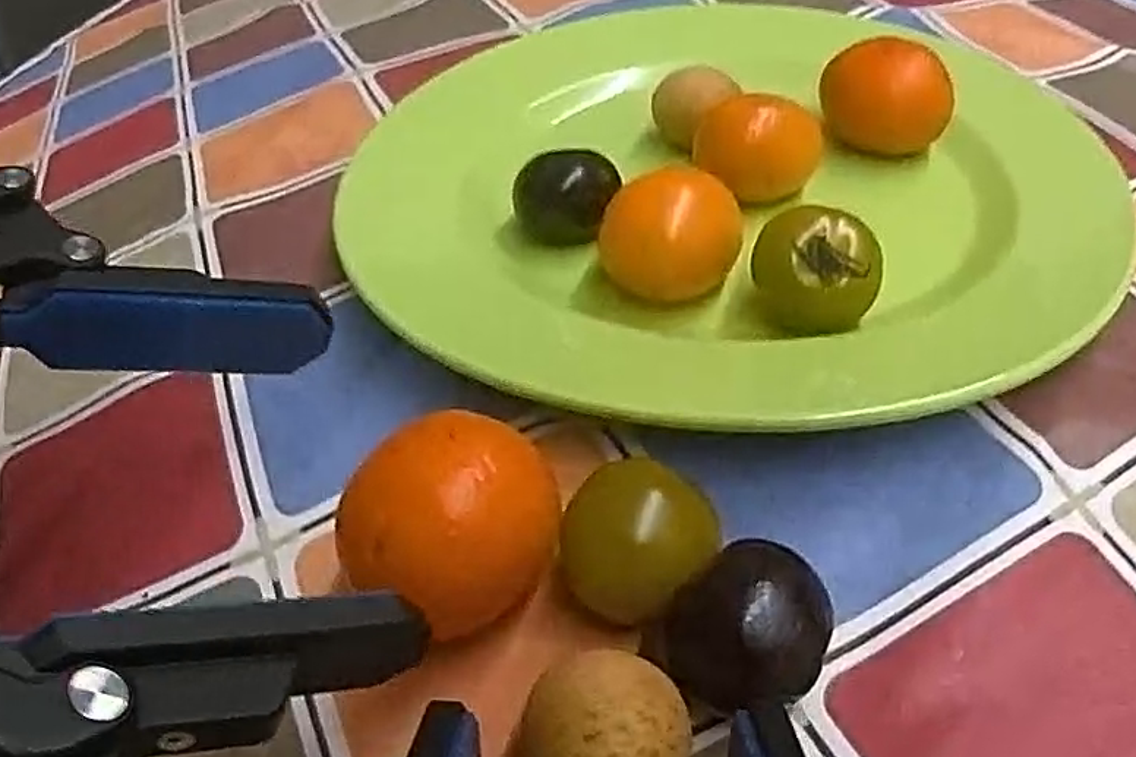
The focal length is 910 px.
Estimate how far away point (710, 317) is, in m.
0.205
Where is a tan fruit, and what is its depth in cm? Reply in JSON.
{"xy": [605, 744], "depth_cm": 12.2}
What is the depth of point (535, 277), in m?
0.219
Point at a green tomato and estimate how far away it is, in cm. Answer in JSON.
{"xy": [637, 538], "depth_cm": 14.5}
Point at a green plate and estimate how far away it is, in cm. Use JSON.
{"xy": [1013, 236], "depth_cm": 20.7}
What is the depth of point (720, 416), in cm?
16.3
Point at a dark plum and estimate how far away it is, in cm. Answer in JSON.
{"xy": [751, 624], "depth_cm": 13.4}
